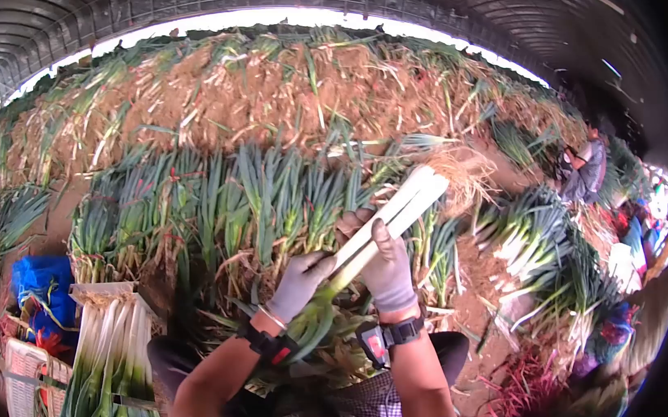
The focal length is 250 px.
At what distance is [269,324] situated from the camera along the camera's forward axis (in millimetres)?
331

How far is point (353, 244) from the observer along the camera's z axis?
372 mm

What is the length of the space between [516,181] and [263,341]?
2.17 m

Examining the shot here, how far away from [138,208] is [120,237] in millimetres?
168

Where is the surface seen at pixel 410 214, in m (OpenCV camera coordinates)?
(0.104, 0.009, 0.331)

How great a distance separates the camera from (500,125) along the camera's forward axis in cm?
213.2

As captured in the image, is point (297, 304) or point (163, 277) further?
point (163, 277)

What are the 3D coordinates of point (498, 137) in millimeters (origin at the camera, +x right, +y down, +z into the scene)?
(1659, -665, 2034)

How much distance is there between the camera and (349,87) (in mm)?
1597

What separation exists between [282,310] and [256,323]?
0.04m

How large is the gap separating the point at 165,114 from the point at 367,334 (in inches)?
65.26

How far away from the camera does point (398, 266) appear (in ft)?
1.06

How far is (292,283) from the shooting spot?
34.8 cm

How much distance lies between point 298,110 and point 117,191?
1222 mm

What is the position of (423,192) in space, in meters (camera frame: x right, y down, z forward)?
(0.120, -0.020, 0.319)

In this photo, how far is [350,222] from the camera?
361mm

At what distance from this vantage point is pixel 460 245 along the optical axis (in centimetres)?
112.7

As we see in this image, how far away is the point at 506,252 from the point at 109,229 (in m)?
1.86

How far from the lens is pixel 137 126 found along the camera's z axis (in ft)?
3.84
